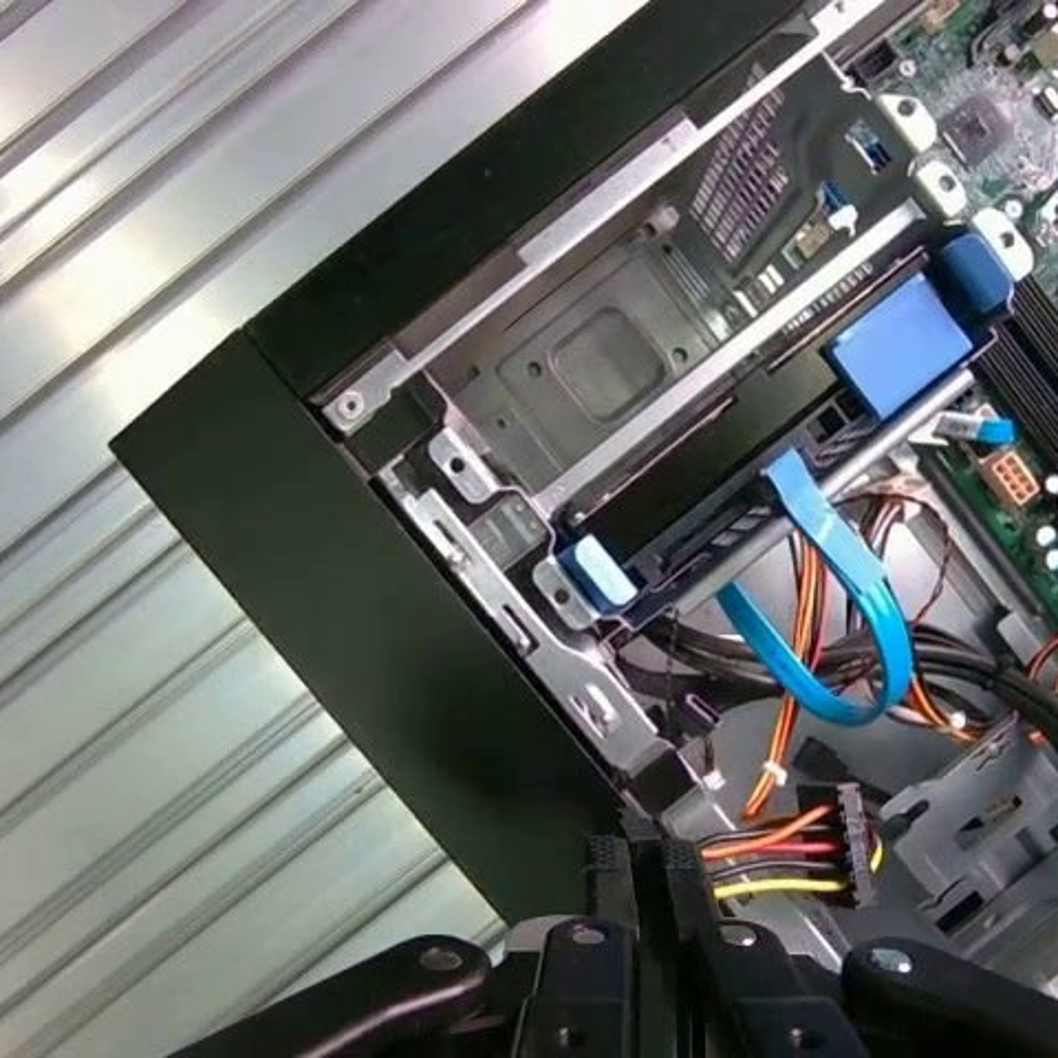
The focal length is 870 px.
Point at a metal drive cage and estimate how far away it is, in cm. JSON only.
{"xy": [591, 364], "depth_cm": 34.2}
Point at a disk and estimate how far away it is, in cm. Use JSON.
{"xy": [735, 532], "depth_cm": 19.9}
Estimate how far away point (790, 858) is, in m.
0.179
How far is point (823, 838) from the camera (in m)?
0.182
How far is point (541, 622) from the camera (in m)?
0.180
